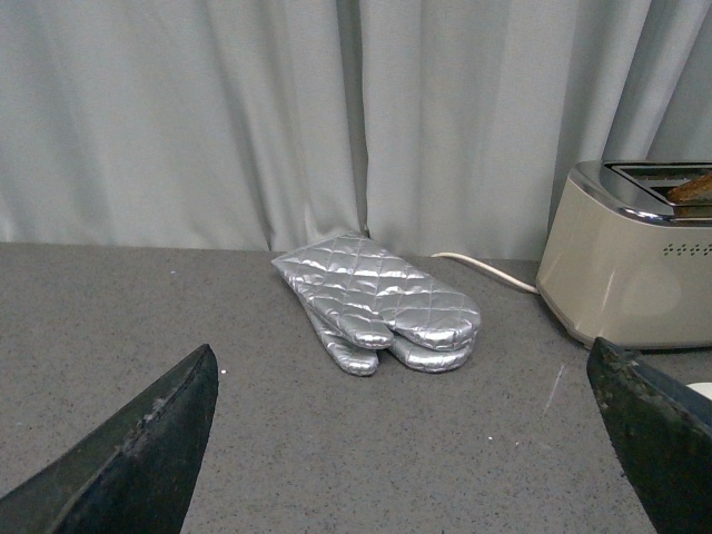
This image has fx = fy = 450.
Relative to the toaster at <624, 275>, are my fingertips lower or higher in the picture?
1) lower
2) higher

1)

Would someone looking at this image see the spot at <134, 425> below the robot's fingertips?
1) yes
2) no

1)

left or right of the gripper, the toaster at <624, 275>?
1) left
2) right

2)

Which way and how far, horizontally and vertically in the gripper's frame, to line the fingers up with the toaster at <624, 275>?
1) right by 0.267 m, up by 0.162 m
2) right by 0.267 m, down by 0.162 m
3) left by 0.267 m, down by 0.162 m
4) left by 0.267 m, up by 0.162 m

2)

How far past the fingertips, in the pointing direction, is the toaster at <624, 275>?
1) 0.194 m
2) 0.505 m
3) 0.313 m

3)

